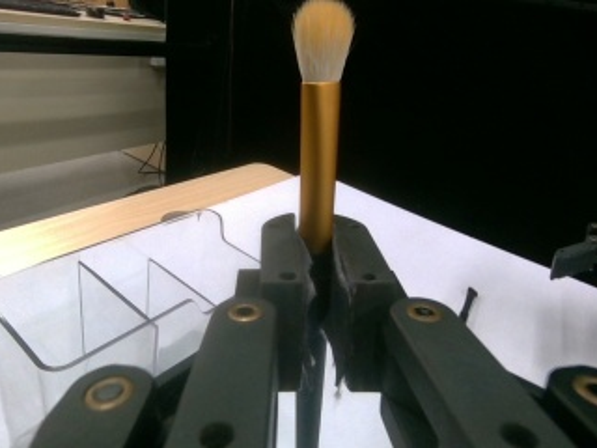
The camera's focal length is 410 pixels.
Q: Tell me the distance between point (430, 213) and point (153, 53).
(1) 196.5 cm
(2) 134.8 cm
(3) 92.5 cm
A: (3)
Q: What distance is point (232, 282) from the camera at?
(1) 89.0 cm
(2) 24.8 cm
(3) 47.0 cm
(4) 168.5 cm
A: (2)
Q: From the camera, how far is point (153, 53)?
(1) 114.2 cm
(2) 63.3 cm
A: (1)
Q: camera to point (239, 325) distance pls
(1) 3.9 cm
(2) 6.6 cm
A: (2)
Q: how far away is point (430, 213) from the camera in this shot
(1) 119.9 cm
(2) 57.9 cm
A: (1)
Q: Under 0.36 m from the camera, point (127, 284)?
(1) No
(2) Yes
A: (2)
